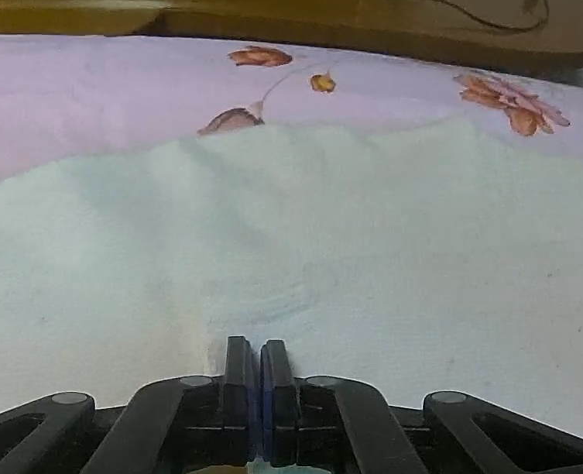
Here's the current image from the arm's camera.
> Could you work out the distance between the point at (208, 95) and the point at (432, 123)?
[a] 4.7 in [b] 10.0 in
a
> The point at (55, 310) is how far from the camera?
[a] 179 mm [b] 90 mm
a
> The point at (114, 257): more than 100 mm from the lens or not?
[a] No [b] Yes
b
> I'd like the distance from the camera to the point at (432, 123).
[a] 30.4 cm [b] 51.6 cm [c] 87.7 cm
a
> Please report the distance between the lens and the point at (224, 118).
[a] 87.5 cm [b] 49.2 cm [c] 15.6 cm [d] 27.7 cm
d
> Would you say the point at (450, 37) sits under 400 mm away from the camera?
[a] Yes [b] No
b
